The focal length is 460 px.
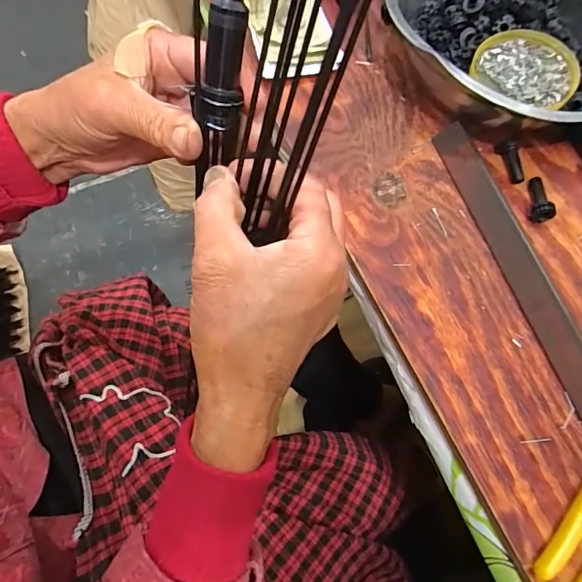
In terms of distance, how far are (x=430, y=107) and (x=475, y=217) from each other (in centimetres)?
11.5

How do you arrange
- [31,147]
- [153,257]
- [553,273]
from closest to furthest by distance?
1. [31,147]
2. [553,273]
3. [153,257]

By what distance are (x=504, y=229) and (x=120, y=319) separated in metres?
0.371

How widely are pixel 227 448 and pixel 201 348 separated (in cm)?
4.5

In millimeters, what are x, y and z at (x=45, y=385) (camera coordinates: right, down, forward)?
(-226, 87, 421)

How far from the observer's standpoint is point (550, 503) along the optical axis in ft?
1.008

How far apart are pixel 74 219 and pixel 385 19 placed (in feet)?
3.396

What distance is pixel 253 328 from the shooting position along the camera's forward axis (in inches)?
7.85

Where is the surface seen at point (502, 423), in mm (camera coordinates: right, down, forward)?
(149, 93, 322)

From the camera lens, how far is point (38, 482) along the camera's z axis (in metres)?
0.348

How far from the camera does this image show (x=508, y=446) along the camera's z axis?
318 millimetres

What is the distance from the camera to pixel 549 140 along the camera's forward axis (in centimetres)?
40.7

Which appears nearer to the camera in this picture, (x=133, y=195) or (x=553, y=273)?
(x=553, y=273)

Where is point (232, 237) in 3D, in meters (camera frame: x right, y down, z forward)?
(-0.027, -0.025, 0.212)

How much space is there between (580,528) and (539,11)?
42.5 centimetres

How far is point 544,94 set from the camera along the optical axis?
1.246ft

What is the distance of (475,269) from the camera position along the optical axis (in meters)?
0.363

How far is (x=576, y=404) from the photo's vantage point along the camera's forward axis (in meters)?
0.328

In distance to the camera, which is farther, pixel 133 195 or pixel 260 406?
pixel 133 195

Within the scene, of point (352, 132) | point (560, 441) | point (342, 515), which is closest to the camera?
point (560, 441)

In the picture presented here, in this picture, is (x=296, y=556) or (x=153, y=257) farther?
(x=153, y=257)

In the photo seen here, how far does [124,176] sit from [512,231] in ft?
3.783

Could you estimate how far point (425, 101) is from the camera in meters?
0.418
